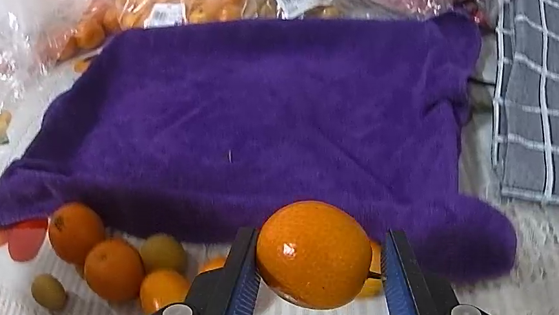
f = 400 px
If the robot picked up the purple towel @ (x=186, y=133), it would carry it to the smooth orange fruit @ (x=312, y=250) by moving it to the right in the frame.
Since the smooth orange fruit @ (x=312, y=250) won't move, the large orange @ (x=75, y=227) must go to the right in the image to meet it.
depth from camera, the purple towel @ (x=186, y=133) vs the smooth orange fruit @ (x=312, y=250): farther
Considering only the image's vertical axis, the way the purple towel @ (x=186, y=133) lies from the smooth orange fruit @ (x=312, y=250) is up.
Along the camera's depth axis, the large orange @ (x=75, y=227) relative to the smooth orange fruit @ (x=312, y=250) is farther.
the on-screen vertical direction for getting the large orange @ (x=75, y=227) to the purple towel @ (x=186, y=133) is up
